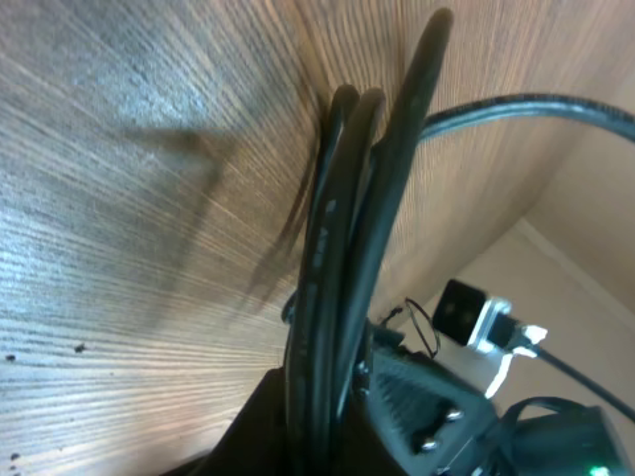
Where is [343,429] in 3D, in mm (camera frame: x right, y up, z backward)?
(4, -30, -67)

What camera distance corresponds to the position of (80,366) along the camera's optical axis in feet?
0.622

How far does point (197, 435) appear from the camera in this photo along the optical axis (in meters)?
0.458

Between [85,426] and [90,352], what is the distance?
0.289ft

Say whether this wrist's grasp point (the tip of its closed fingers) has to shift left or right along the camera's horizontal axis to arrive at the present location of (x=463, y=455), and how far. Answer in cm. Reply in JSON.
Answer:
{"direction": "right", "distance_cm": 8.6}

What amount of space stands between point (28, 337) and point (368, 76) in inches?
6.34

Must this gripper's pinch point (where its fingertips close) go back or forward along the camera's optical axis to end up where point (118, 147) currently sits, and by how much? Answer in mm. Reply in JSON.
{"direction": "forward", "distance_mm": 22}

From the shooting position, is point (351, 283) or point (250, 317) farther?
point (250, 317)

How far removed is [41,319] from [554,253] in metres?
1.069

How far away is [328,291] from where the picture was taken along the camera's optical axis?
0.269 ft

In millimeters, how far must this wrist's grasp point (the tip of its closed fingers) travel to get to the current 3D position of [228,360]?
251

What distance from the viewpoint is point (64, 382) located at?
191 millimetres

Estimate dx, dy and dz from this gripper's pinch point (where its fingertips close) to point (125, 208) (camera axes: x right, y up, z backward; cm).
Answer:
(-5.9, 4.4, -4.1)

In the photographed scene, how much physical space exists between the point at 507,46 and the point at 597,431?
9.37 inches

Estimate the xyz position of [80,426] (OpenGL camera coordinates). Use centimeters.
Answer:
(-13.5, -10.7, -23.8)

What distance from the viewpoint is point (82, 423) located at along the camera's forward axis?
23.7 centimetres

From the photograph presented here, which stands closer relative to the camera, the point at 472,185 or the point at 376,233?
the point at 376,233

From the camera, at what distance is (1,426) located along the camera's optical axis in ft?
0.603

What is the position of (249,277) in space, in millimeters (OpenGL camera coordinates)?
(-38, -22, -238)

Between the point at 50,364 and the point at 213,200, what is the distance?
9.7cm

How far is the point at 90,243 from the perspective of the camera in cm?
13.7

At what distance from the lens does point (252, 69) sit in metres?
0.128

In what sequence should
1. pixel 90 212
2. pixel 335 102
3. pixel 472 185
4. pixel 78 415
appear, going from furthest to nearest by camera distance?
pixel 472 185, pixel 78 415, pixel 335 102, pixel 90 212

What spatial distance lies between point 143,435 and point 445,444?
0.231 metres

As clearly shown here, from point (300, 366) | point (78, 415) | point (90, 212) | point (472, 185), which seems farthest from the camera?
point (472, 185)

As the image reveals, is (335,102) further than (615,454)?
No

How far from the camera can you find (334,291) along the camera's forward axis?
0.082 meters
